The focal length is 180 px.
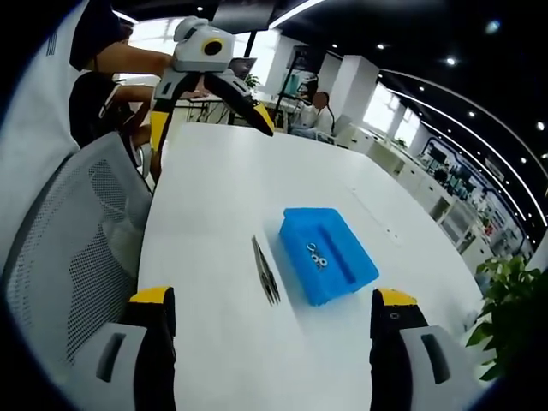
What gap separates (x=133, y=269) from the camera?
0.213 metres

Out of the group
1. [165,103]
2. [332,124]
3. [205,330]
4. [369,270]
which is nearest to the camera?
[165,103]

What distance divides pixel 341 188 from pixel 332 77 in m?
4.678

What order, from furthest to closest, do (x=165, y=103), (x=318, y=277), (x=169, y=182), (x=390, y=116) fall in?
(x=390, y=116) → (x=169, y=182) → (x=318, y=277) → (x=165, y=103)

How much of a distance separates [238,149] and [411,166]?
2566mm

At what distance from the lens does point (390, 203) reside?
0.625 meters

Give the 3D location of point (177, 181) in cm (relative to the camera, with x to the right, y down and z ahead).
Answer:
(-22.3, -6.5, 36.6)

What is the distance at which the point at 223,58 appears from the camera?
168mm

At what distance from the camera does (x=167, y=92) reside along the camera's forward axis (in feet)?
0.478

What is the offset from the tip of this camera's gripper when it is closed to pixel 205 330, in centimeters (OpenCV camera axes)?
(-8.8, 8.5, 4.6)

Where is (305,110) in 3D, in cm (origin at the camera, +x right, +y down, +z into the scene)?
(40.2, -133.9, 217.2)

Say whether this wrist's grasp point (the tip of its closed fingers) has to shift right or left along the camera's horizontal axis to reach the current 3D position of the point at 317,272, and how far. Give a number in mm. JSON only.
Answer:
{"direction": "right", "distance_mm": 53}

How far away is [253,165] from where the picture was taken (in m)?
0.514

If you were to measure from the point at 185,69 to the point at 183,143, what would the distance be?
408 mm

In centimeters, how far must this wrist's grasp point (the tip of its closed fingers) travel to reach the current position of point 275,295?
12.9

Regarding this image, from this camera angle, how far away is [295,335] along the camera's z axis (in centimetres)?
19.8

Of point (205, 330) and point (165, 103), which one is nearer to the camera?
point (165, 103)

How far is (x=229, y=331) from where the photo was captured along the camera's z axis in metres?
0.180

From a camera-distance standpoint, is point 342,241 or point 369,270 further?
point 342,241

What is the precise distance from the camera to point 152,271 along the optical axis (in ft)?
0.662

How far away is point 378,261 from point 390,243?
0.350 feet

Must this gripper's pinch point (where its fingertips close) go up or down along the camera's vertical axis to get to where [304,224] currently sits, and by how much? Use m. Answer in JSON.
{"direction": "up", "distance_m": 0.032}

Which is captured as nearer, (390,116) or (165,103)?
(165,103)

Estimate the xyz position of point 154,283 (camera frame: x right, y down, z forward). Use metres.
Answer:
(-0.164, 0.101, 0.190)

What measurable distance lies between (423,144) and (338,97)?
11.708ft

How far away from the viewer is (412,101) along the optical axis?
3.750 metres

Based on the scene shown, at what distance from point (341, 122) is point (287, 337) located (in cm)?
264.9
